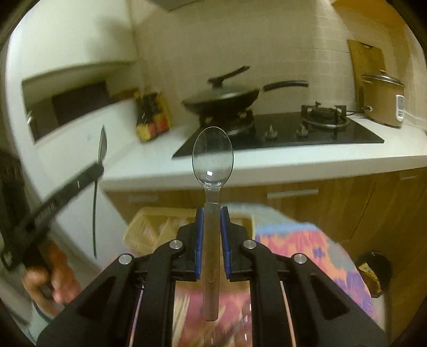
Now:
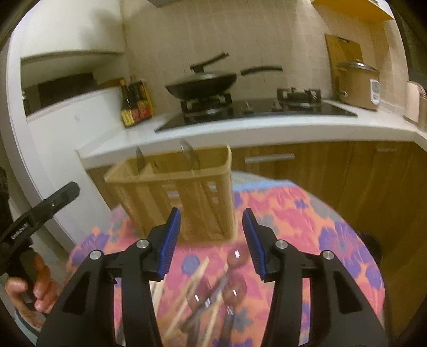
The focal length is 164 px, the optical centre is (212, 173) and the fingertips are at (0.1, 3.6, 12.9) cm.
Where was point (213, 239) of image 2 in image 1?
[231, 288]
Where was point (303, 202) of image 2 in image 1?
[321, 251]
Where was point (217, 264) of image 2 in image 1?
[233, 312]
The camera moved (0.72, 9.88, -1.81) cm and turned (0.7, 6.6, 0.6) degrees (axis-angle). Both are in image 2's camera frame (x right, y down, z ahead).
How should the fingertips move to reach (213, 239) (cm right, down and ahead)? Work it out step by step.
Match in image 1: (231, 288)
Lens distortion: too large to triangulate
Estimated depth ≈ 25.2 cm
Right of the camera ≈ 0.1 cm
Down from the camera ≈ 10.6 cm
From the fingertips = (right, down, depth) - fingertips = (0.1, 10.6, 25.2) - (0.1, 3.6, 12.9) = (0.0, 7.0, 12.3) cm
Would closing now pinch that exact spot? no
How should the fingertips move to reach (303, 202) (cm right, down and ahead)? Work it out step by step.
Match in image 1: (321, 251)
Lens distortion: too large to triangulate
Estimated depth ≈ 29.3 cm
Right of the camera ≈ 18.3 cm
Down from the camera ≈ 5.9 cm
From the fingertips = (right, down, depth) - fingertips = (18.3, 5.9, 29.3) - (0.1, 3.6, 12.9) = (18.2, 2.3, 16.4) cm
Would closing now pinch that exact spot? no
